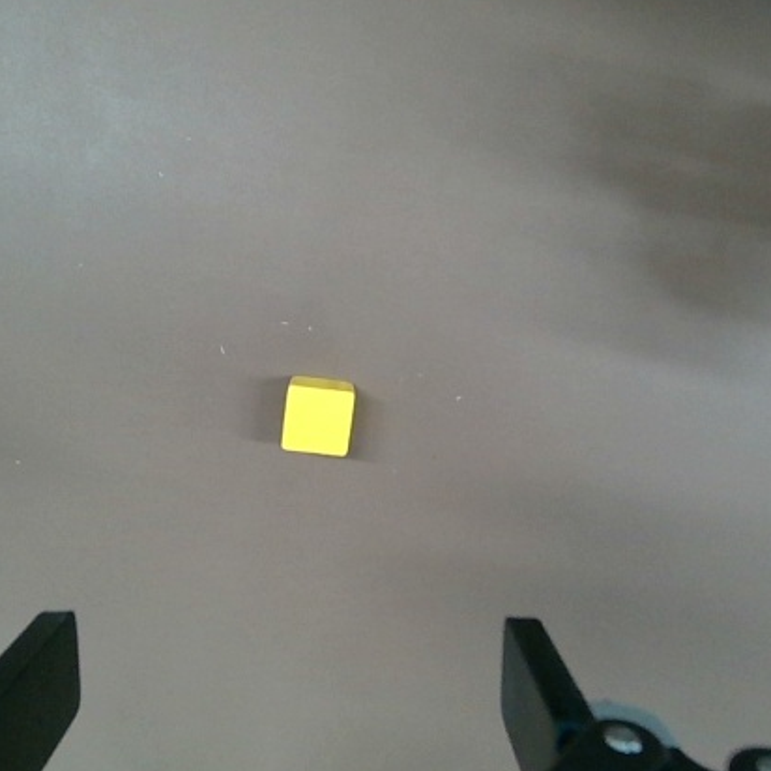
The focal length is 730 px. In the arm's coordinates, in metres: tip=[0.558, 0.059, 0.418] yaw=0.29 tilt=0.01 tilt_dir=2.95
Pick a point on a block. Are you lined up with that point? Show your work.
Block: at (319, 414)
Where the gripper would land: (329, 397)
Error right in the picture ≈ -0.007 m
Error up in the picture ≈ -0.013 m
Picture right, in the arm's axes = (cos(yaw), sin(yaw)) = (cos(0.29), sin(0.29)) = (0.958, 0.286)
Picture up, in the arm's axes = (-sin(yaw), cos(yaw)) = (-0.286, 0.958)
Move = error right × picture right + error up × picture up = -0.007 × (0.958, 0.286) + (-0.013) × (-0.286, 0.958) = (-0.003, -0.014) m
Goal = tip + move = (0.558, 0.059) + (-0.003, -0.014) = (0.555, 0.045) m
Length of the move = √((-0.003)² + (-0.014)²) = 0.014 m
Lined up (within 0.02 m)? 0.014 < 0.02, so yes
